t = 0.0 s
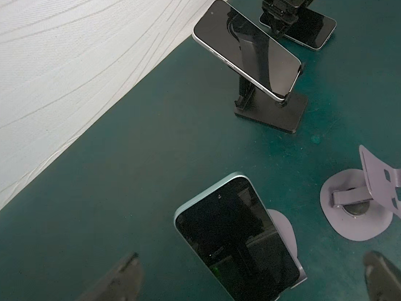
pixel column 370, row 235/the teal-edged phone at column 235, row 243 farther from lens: Pixel column 370, row 235.
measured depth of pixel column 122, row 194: 44.1 cm.
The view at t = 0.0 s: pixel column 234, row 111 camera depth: 42.0 cm.
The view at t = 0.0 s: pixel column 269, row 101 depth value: 39.8 cm.
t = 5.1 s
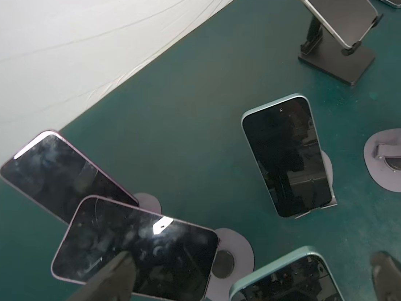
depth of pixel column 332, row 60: 37.0 cm.
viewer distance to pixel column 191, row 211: 40.1 cm.
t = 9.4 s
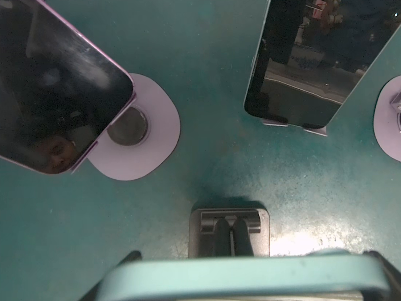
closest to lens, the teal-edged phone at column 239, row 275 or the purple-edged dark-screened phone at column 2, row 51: The teal-edged phone.
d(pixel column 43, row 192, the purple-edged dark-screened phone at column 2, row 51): 14.0 cm.
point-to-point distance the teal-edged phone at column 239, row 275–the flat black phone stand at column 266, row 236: 17.5 cm.
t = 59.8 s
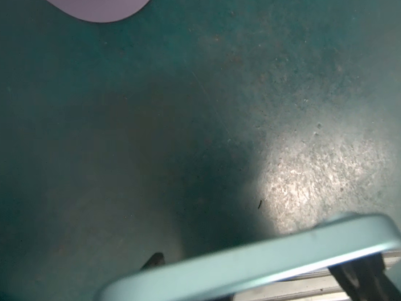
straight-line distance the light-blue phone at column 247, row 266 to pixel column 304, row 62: 13.1 cm.
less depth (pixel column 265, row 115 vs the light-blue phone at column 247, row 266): The light-blue phone at column 247, row 266.
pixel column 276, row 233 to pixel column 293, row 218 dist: 1.5 cm.
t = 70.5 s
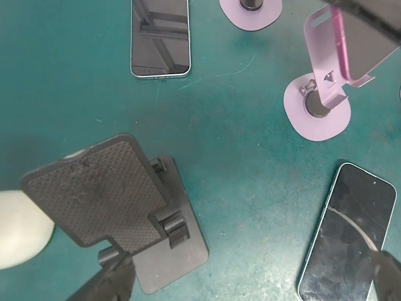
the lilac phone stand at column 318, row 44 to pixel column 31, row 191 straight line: 22.8 cm.
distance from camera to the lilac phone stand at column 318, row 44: 19.0 cm.
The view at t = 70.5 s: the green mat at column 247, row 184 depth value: 27.8 cm.
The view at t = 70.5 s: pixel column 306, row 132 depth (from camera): 27.7 cm.
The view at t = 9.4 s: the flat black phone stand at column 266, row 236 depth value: 21.6 cm.
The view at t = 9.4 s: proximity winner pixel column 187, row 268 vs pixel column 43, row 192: Pixel column 187, row 268.
